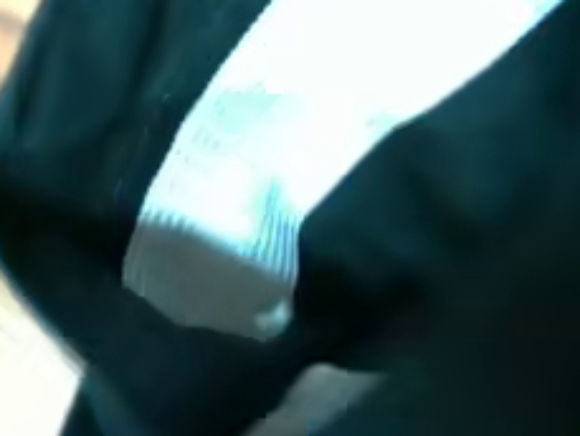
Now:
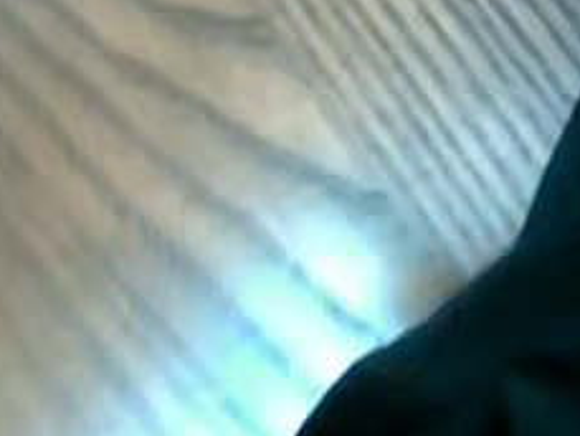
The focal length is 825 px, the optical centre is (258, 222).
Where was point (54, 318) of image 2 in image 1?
out of view
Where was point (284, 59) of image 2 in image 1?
out of view
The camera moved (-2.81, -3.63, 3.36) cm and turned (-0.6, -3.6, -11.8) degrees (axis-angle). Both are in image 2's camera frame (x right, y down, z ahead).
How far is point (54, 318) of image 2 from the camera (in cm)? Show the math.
Same point in image 1: out of view, so can't triangulate
Estimated depth ≈ 16.3 cm
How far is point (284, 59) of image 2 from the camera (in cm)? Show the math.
Same point in image 1: out of view, so can't triangulate
Estimated depth ≈ 12.5 cm
